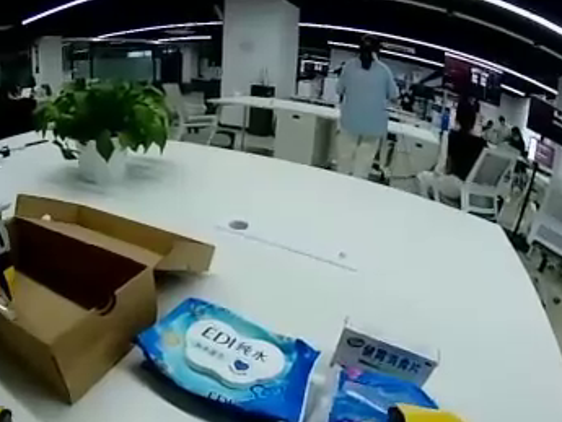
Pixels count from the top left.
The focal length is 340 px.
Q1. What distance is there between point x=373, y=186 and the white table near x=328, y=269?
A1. About 577mm.

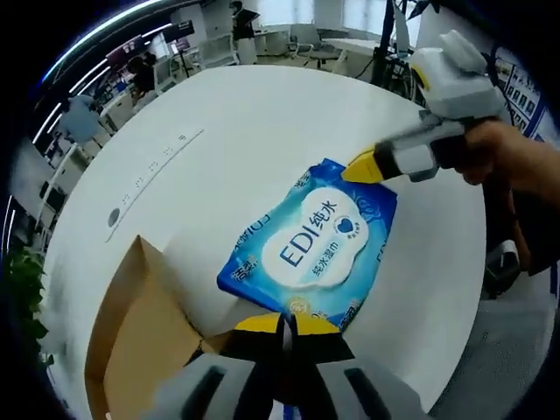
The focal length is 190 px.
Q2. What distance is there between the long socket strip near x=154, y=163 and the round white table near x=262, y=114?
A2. About 240mm.

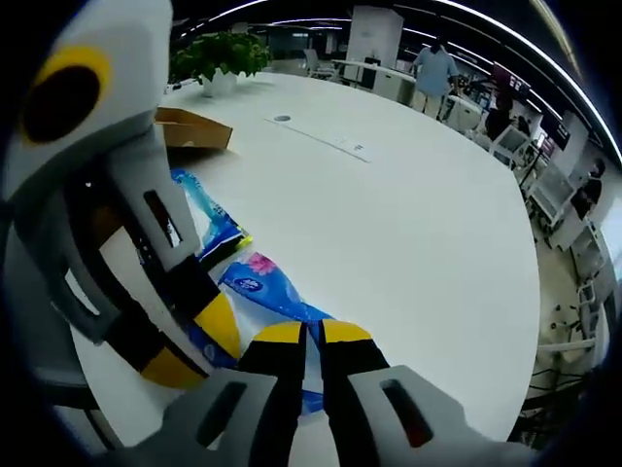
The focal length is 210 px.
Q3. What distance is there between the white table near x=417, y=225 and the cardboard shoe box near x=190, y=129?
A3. About 364mm.

